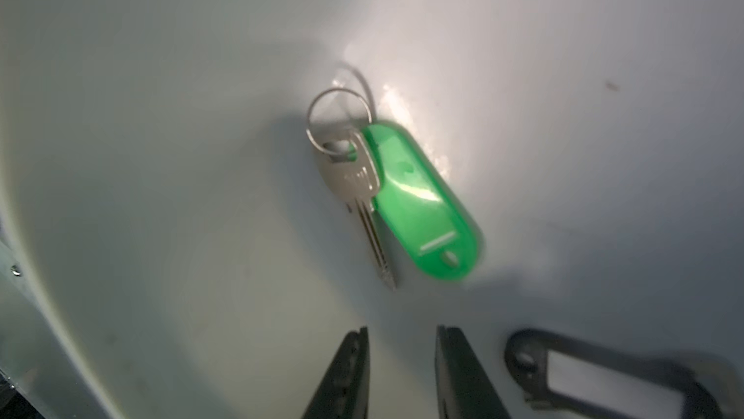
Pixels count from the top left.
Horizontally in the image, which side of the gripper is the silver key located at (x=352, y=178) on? left
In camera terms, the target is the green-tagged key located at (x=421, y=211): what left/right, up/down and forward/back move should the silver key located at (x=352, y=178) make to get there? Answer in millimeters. 20 mm right; 9 mm down; 3 mm back
